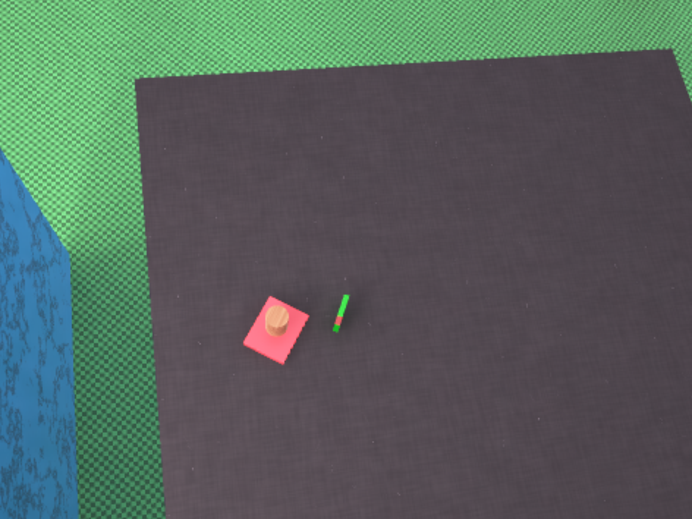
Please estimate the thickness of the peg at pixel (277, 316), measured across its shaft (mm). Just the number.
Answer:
37
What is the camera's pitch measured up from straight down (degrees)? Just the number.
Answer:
24
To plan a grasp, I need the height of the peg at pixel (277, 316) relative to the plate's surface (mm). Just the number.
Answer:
51
